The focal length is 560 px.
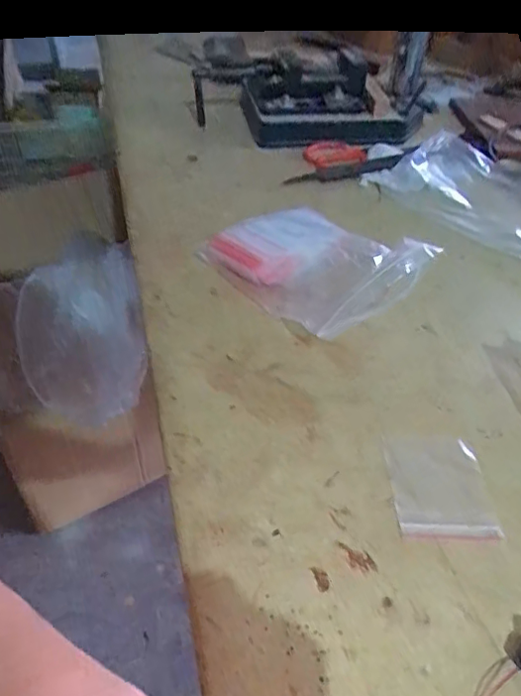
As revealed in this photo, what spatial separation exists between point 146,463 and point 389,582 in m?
0.846

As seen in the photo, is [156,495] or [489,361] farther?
[156,495]

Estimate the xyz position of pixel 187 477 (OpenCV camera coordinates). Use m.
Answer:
(-0.046, 0.082, 0.352)

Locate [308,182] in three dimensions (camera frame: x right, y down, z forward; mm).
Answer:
(60, -206, 696)

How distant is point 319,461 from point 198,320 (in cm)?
17.1

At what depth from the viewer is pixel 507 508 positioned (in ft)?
1.160

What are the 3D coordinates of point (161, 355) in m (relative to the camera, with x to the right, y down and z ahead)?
(-0.079, 0.006, 0.447)

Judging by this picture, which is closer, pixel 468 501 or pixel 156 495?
pixel 468 501

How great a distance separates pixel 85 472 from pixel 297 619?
0.844 metres

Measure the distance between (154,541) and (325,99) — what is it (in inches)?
34.89

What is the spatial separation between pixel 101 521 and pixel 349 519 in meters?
0.916

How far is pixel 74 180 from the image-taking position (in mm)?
1394

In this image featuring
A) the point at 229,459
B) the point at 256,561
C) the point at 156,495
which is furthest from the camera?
the point at 156,495

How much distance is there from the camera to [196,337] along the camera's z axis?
0.466 metres

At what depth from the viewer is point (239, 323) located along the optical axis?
47.5 cm

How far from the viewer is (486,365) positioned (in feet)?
1.494

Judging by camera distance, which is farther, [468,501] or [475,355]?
[475,355]

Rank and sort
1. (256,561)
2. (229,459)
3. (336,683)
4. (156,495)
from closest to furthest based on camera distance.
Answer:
(336,683), (256,561), (229,459), (156,495)

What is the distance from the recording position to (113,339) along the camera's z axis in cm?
80.8

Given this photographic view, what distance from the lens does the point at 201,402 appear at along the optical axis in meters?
0.418

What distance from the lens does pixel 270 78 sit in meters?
0.814

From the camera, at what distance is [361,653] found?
0.930 feet

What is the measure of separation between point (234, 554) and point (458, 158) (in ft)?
1.991
